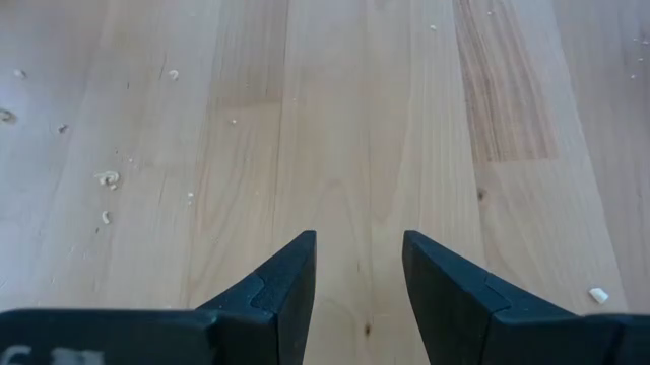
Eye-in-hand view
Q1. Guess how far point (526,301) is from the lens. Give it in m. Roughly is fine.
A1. Approx. 0.06 m

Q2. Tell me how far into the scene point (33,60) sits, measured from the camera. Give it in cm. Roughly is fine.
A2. Approx. 24 cm

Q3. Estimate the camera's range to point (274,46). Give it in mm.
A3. Approx. 191 mm

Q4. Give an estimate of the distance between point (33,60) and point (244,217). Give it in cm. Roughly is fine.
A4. Approx. 22 cm

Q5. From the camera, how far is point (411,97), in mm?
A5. Approx. 162 mm

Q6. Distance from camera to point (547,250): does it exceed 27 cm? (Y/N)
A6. N

